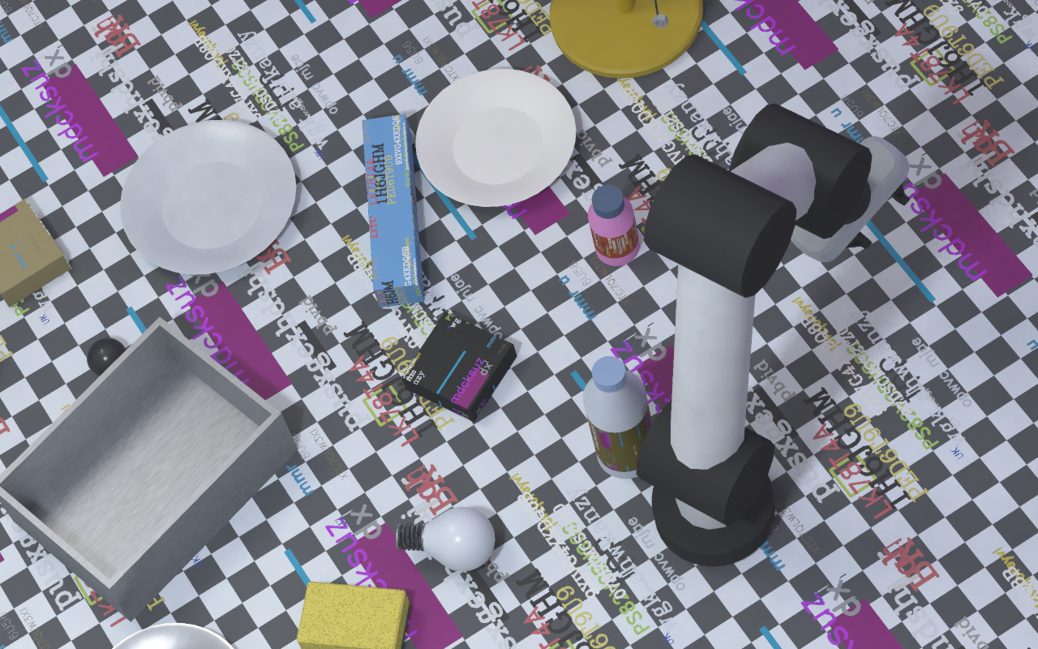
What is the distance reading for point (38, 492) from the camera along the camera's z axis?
2803mm

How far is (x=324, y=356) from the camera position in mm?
2849

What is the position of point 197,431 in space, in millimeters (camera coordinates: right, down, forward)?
(-309, 103, 2825)

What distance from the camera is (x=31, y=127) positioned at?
9.919 ft

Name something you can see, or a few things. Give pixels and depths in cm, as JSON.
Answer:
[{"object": "plate", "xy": [495, 137], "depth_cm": 293.7}, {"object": "bulb", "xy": [451, 538], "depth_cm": 267.7}]

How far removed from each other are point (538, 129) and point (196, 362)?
1.379 ft

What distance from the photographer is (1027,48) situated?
2.909 metres

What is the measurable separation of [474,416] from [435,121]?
0.332 metres

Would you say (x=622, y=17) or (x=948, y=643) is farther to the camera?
(x=622, y=17)

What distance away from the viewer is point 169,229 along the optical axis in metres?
2.937

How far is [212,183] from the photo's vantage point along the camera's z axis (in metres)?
2.956

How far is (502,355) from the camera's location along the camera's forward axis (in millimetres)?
2793

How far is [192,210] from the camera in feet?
9.660

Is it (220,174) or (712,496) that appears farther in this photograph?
(220,174)

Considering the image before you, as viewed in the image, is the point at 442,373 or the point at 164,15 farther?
the point at 164,15

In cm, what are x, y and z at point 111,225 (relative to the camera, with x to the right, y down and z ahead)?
(-40.9, -10.0, 295.4)

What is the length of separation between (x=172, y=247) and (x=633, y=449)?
53.8cm

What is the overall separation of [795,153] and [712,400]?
222 mm
